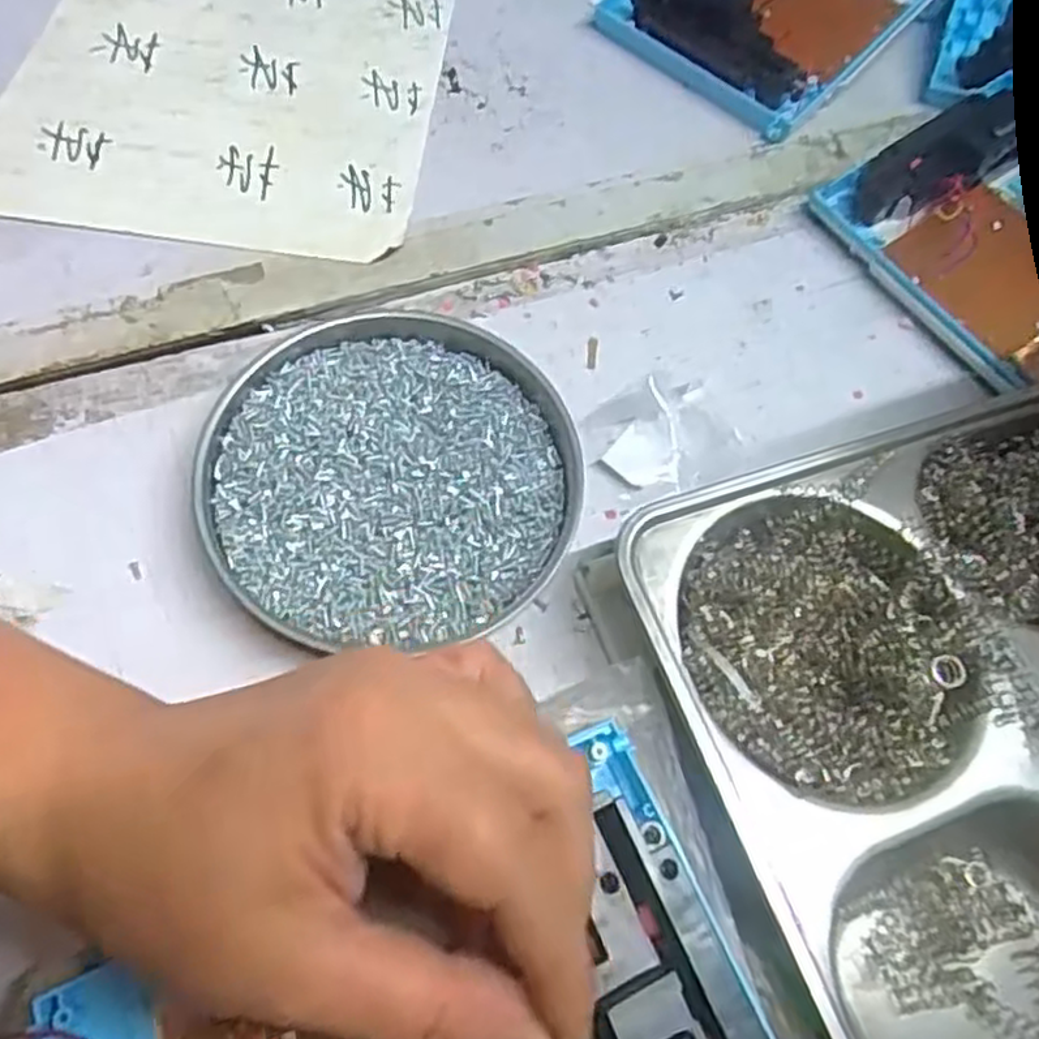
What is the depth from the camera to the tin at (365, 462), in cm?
32.8
